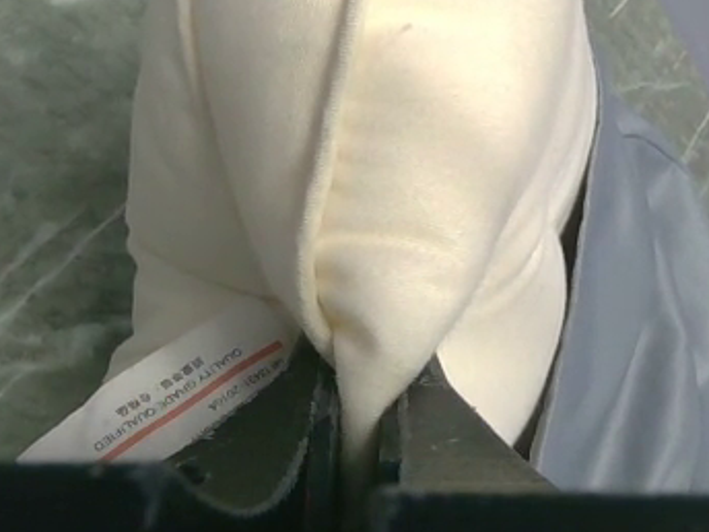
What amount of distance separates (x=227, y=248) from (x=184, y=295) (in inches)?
0.68

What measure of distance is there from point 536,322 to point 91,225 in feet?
0.689

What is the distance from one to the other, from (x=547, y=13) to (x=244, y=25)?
0.170 ft

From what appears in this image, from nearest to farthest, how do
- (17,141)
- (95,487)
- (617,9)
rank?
(95,487) < (17,141) < (617,9)

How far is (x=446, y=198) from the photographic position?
0.389 ft

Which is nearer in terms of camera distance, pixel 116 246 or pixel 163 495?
pixel 163 495

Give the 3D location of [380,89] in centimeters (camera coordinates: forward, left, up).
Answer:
(11.5, -0.4, 2.5)

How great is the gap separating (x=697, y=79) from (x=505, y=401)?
59.2cm

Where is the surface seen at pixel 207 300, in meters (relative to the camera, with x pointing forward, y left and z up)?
(0.146, 0.026, -0.006)

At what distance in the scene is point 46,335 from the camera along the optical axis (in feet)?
1.033

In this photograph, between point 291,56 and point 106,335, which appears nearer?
point 291,56

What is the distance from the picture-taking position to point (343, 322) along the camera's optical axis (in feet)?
0.373

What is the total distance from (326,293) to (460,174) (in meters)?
0.027

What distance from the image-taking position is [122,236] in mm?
334

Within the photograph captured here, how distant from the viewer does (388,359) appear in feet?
0.368

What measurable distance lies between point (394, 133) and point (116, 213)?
0.239 meters

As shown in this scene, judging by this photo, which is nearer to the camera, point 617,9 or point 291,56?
point 291,56

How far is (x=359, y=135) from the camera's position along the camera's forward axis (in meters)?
0.115

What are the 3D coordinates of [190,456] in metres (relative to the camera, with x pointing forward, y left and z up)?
(0.084, 0.016, -0.019)

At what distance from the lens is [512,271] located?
0.160 metres

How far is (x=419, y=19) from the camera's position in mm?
116

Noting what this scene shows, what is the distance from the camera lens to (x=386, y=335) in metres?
0.112

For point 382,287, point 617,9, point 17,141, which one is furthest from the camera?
point 617,9
